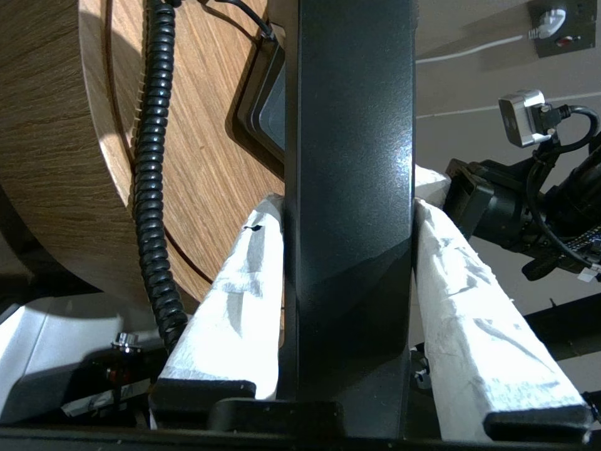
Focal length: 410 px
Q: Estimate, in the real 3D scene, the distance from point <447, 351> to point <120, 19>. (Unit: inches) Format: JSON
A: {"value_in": 9.0}
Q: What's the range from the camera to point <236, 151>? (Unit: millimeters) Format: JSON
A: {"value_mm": 305}
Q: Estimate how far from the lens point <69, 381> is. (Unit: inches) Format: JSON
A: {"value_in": 18.6}
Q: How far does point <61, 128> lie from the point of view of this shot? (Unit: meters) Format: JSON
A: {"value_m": 0.228}
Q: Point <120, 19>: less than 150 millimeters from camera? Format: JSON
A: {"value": false}
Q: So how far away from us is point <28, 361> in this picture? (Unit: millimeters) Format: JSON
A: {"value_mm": 440}
